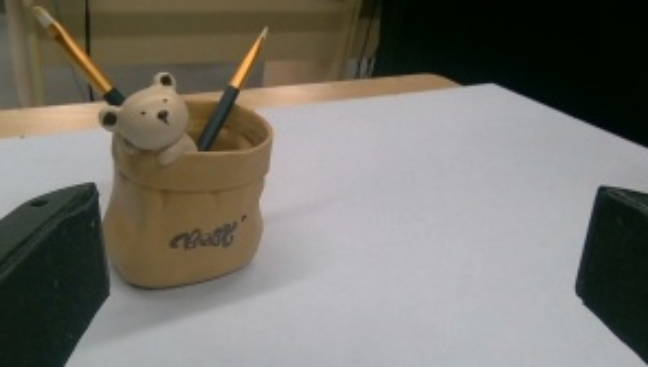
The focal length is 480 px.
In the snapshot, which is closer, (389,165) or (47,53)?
(389,165)

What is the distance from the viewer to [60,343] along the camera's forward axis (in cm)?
7.3

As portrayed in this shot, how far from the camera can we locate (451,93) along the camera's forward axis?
621mm

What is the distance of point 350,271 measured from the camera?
0.28 metres

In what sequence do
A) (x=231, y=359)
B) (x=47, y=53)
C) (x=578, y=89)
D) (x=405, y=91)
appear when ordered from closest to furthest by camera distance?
1. (x=231, y=359)
2. (x=405, y=91)
3. (x=578, y=89)
4. (x=47, y=53)

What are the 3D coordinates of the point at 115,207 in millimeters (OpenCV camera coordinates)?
(-101, 12, 223)

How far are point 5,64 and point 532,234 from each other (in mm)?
2619

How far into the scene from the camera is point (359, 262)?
286 millimetres

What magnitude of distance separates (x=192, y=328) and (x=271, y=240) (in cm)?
8.4

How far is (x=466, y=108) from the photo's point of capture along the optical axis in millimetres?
579

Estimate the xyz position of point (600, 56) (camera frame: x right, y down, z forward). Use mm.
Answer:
(644, -297, 1160)

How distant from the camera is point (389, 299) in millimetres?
263

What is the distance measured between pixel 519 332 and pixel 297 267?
4.90 inches

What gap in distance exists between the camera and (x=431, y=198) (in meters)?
0.37

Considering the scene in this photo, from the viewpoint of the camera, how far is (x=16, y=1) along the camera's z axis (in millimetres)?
1408

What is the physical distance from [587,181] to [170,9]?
141.9 centimetres

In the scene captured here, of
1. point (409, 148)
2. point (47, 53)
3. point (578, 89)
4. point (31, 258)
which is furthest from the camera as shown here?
point (47, 53)

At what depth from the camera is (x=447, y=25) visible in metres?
1.49

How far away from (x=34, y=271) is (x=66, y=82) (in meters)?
1.63

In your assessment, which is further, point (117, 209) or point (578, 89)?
point (578, 89)

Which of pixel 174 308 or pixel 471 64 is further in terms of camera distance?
pixel 471 64

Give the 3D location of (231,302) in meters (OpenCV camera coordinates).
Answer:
(-0.047, 0.060, 0.238)
